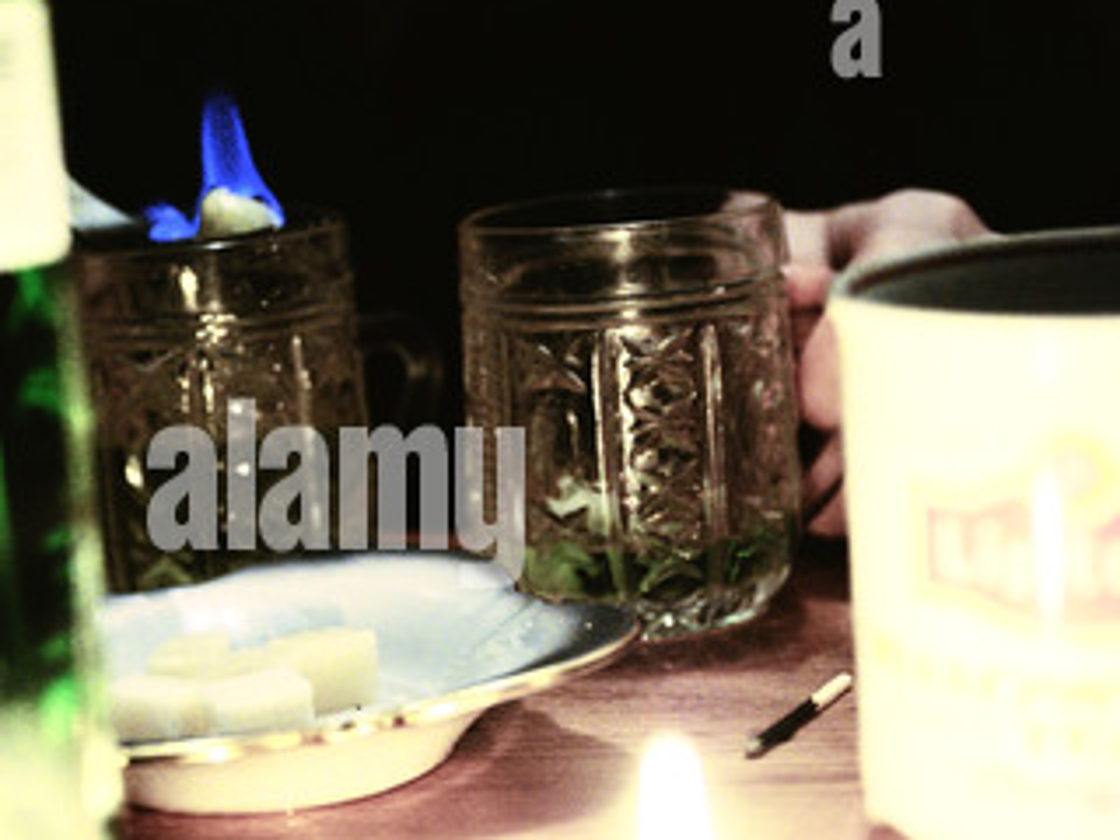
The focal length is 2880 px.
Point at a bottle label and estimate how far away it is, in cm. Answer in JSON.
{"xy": [5, 131], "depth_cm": 49.1}
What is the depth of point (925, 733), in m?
0.500
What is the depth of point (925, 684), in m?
0.499
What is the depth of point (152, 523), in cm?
72.9
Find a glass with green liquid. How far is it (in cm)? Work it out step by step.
Position in the image: (642, 397)
Endpoints: (589, 194), (698, 631)
Size in the image = sqrt((698 - 589)^2 + (631 - 194)^2) = 450 px
Actual size: about 10.6 cm
Distance = focal length * actual size / size in the image = 2880 * 10.6 / 450 = 67.8 cm
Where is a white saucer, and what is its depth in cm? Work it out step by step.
Position in the image: (418, 677)
Endpoints: (124, 747), (628, 614)
Size in the image = sqrt((628 - 124)^2 + (747 - 614)^2) = 521 px
Actual size: about 11.0 cm
Distance = focal length * actual size / size in the image = 2880 * 11.0 / 521 = 60.8 cm
